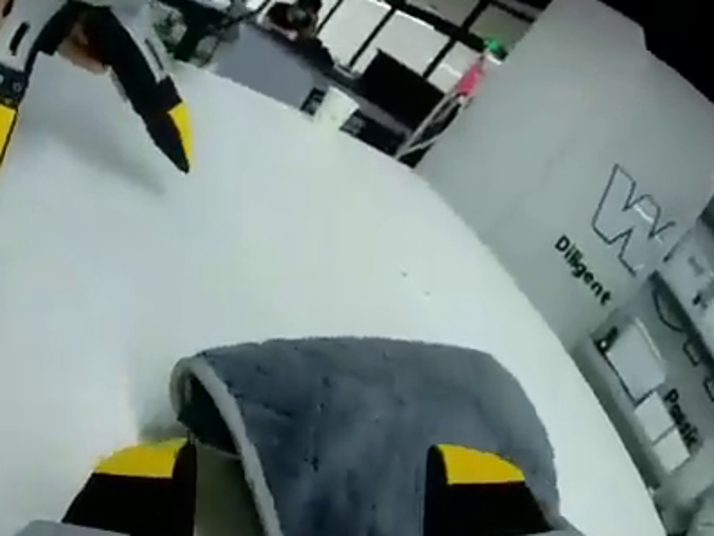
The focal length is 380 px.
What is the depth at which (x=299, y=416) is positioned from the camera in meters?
0.132

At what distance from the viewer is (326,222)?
40.5cm

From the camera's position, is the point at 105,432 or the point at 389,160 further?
the point at 389,160

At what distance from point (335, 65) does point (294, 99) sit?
0.946 meters

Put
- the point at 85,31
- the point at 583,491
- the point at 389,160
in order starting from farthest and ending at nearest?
1. the point at 389,160
2. the point at 583,491
3. the point at 85,31

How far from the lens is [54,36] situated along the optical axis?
14.5 centimetres

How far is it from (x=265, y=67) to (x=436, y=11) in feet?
8.017

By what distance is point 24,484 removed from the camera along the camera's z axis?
77mm

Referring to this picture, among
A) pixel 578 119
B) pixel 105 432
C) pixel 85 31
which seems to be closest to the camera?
pixel 105 432

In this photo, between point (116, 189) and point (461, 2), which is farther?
point (461, 2)

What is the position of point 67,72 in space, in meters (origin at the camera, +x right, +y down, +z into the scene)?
(-0.303, -0.219, 0.282)

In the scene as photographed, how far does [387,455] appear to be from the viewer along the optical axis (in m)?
0.147

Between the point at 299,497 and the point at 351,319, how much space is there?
19.1 cm

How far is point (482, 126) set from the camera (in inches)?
98.86

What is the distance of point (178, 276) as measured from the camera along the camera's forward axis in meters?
0.210

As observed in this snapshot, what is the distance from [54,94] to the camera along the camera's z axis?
0.244 meters

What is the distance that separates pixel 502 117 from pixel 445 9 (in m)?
1.962

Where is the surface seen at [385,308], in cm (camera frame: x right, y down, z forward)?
(2.7, 3.7, 35.2)

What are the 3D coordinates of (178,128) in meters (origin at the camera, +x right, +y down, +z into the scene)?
(-0.119, -0.097, 0.227)

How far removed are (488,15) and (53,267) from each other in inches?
165.79

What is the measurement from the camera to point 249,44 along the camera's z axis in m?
2.365

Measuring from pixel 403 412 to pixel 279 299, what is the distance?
12.8cm
